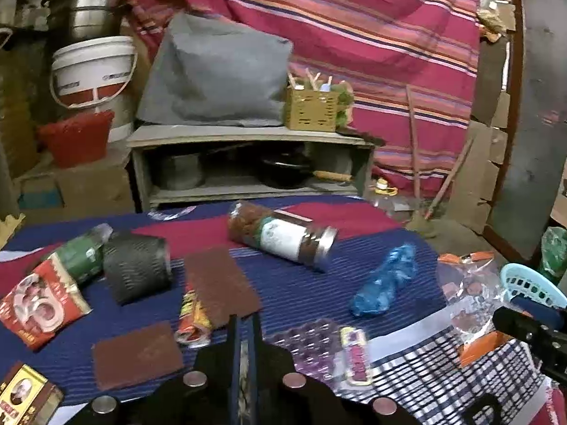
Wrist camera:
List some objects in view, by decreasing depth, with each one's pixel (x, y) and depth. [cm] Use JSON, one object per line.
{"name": "brown rectangular board", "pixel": [463, 208], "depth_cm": 148.2}
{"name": "glass jar", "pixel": [284, 234], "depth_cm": 36.1}
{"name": "green bottle", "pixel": [81, 256], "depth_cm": 31.8}
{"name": "brown rectangular board", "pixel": [223, 290], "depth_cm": 27.8}
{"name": "brown rectangular board", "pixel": [141, 355], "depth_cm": 23.7}
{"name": "clear plastic bag", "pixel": [472, 288], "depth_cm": 18.2}

